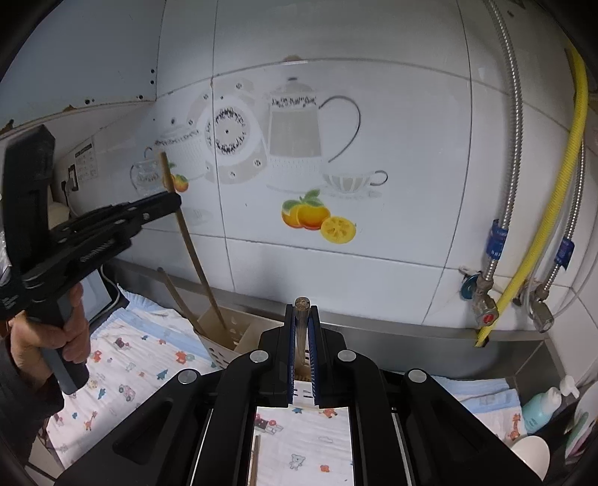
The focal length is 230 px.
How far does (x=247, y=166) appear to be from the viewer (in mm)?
286

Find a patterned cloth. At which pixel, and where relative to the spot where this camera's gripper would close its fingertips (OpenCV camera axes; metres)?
[149,366], offset (-0.303, 0.192, 0.226)

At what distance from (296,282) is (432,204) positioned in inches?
8.92

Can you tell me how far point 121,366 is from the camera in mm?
339

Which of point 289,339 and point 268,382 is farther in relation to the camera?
point 289,339

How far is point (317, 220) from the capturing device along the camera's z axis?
296mm

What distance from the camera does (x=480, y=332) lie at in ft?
0.921

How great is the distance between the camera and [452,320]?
302 mm

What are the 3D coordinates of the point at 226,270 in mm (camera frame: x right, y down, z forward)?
(-125, 28, 389)

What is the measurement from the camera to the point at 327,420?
0.961 ft

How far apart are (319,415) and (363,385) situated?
32.1cm

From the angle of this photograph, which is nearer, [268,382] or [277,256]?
[268,382]

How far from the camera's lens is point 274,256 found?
1.129ft

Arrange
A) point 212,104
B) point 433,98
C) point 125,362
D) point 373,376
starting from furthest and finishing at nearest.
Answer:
point 125,362 > point 212,104 > point 433,98 > point 373,376

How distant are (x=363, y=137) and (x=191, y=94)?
0.826 ft

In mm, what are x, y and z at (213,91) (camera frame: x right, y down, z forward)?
(-117, -224, 243)

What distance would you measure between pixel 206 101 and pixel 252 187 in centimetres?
14.8

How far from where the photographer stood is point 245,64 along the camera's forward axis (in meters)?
0.215

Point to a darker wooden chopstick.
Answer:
(301,329)
